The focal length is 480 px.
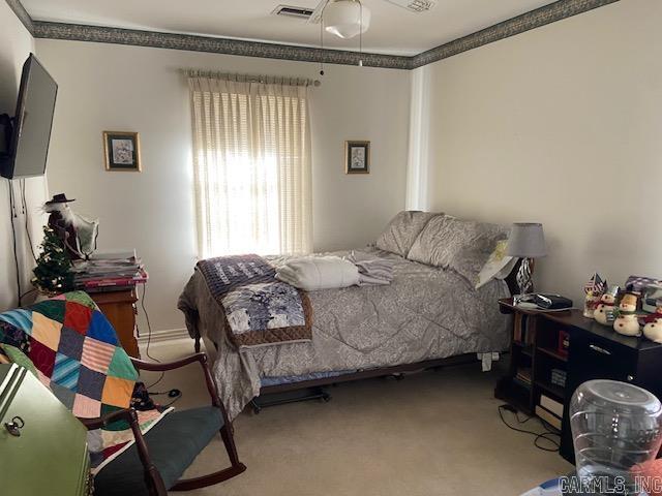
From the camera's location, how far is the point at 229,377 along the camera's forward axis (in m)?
2.59

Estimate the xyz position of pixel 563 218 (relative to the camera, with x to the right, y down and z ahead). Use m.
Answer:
(1.56, -0.20, 3.21)

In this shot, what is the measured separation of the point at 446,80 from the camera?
14.2 feet

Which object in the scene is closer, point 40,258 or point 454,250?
point 40,258

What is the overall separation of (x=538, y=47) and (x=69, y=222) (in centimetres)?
326

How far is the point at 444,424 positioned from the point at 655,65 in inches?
91.5

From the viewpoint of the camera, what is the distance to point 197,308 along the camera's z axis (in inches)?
141

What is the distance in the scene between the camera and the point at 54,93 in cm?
291

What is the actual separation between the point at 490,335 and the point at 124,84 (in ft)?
11.2

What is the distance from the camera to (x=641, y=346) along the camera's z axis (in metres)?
2.12

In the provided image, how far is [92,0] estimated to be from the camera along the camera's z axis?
3117mm

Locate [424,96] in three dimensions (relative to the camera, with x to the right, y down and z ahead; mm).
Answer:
(918, -1486, 4672)

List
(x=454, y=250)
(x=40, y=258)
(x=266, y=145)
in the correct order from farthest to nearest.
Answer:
(x=266, y=145) > (x=454, y=250) > (x=40, y=258)

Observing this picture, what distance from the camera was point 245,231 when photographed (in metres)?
4.35

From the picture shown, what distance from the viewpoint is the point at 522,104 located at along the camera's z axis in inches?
138

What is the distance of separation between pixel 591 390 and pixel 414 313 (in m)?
1.66

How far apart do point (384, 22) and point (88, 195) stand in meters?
2.73

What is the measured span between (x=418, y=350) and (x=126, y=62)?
3.19 m

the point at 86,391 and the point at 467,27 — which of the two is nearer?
the point at 86,391

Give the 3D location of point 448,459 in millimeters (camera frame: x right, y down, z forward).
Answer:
(603, 1086, 2445)

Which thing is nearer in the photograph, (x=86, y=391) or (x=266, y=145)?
(x=86, y=391)

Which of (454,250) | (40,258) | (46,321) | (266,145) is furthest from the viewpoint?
(266,145)

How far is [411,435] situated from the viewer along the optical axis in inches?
105
